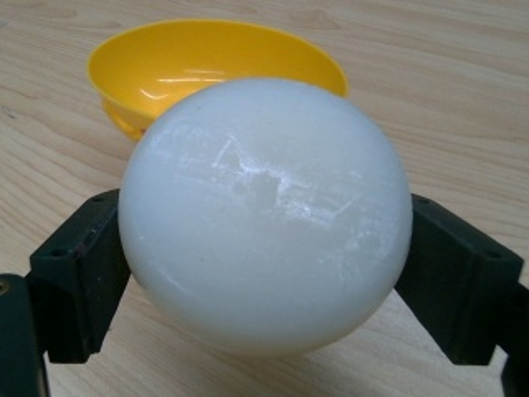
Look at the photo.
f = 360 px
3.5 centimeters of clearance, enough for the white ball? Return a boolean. false
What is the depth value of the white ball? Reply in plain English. Roughly 7.0 centimeters from the viewpoint.
